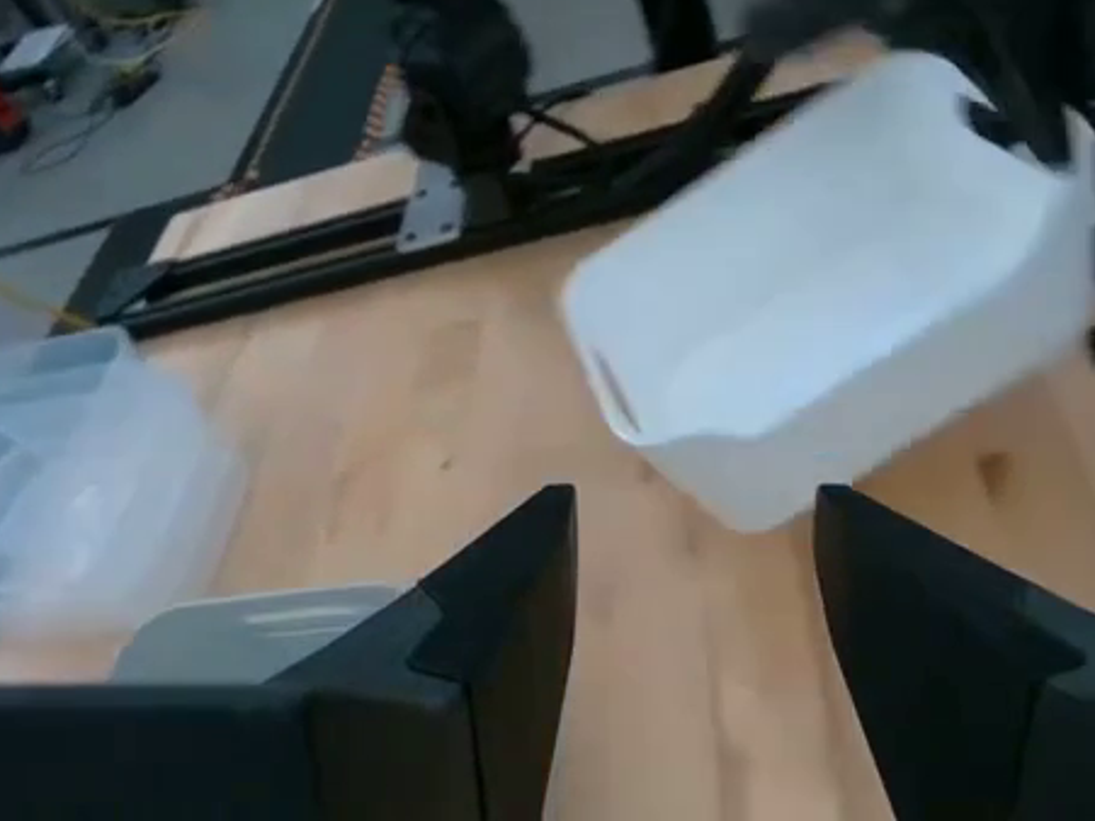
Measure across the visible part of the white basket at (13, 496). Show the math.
Actual size ≈ 17.1 cm
Edges: (35, 343), (46, 632)
Size in pixels = √((46 − 35)² + (632 − 343)²) = 289 px
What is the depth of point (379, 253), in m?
0.61
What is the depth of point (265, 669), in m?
0.34
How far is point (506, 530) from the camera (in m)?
0.09
